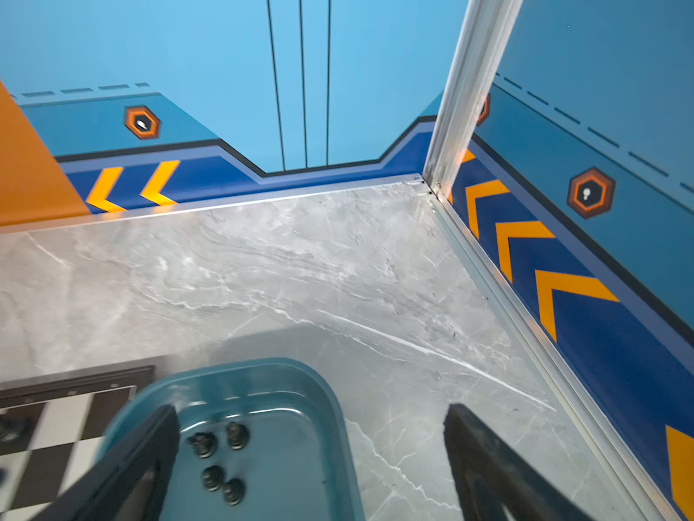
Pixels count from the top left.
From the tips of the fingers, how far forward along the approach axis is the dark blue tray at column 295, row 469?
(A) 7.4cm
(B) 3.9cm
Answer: (A)
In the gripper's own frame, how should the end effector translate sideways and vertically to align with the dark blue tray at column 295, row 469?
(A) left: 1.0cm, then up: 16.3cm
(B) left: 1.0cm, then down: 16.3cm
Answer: (B)
